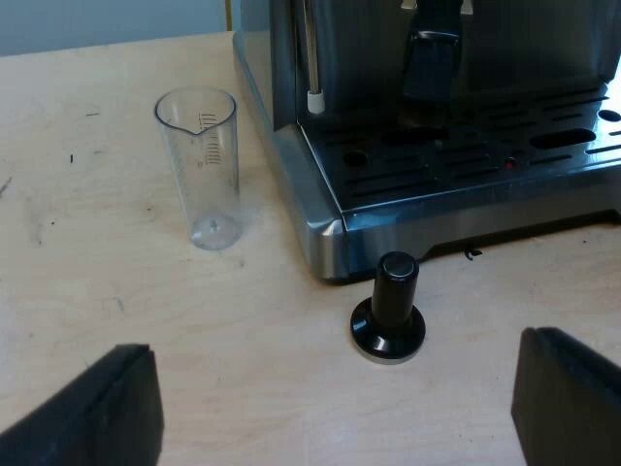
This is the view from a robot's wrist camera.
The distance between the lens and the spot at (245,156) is 53 cm.
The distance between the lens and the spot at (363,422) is 35 cm.
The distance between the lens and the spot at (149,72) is 63 cm.
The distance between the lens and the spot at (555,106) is 50 cm.
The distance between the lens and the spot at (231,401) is 36 cm.
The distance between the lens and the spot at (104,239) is 45 cm.
